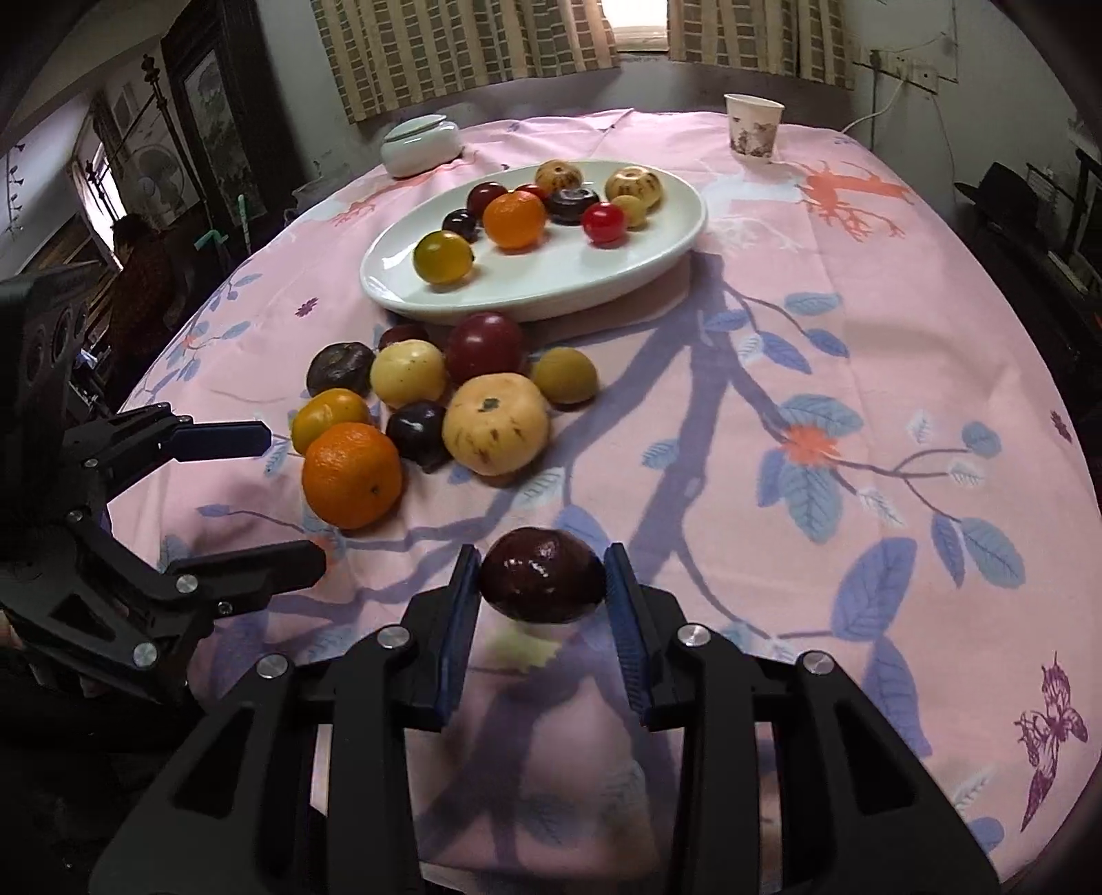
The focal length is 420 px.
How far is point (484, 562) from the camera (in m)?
0.118
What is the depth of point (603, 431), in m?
0.183
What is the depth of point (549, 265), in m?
0.267
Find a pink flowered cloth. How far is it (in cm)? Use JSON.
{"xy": [792, 330], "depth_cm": 19.8}
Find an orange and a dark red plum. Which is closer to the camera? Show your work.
Orange: pixel (351, 475), depth: about 14.9 cm
Dark red plum: pixel (541, 584), depth: about 10.4 cm
Depths: 10.4 < 14.9
Answer: dark red plum
